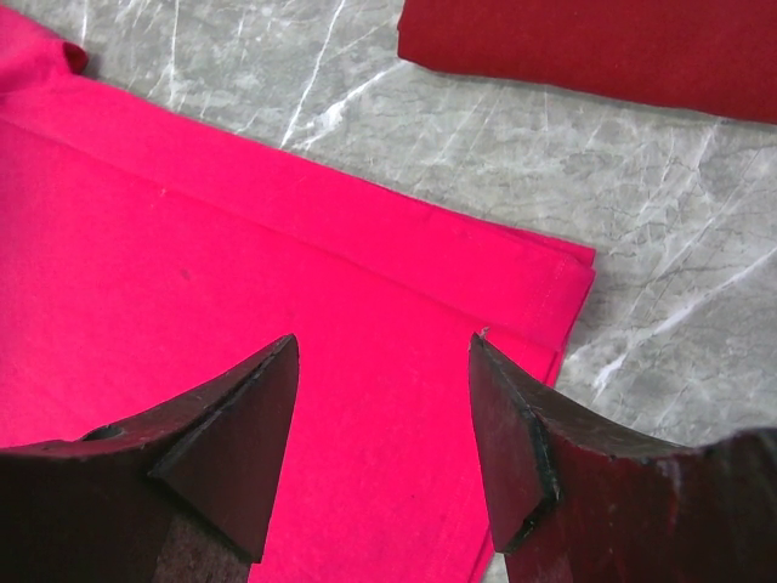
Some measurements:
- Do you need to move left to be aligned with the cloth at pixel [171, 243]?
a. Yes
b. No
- a.
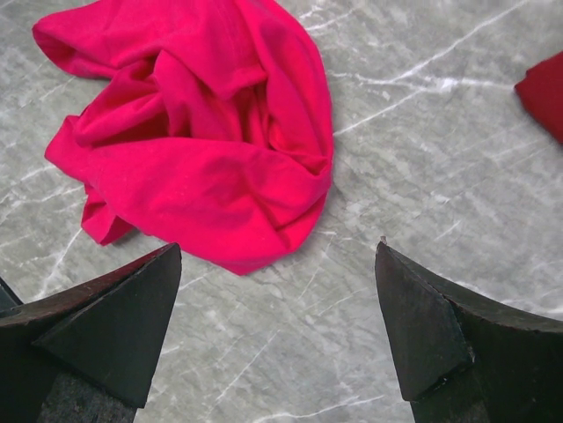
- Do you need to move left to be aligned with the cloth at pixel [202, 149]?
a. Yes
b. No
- a.
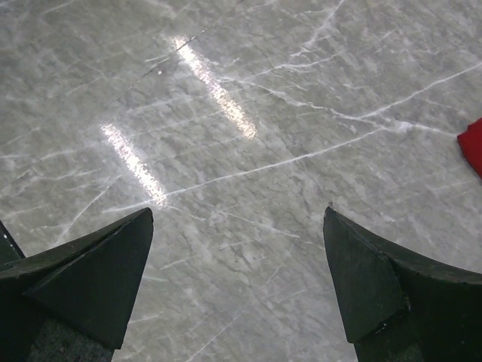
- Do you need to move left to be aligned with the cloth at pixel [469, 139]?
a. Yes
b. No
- b.
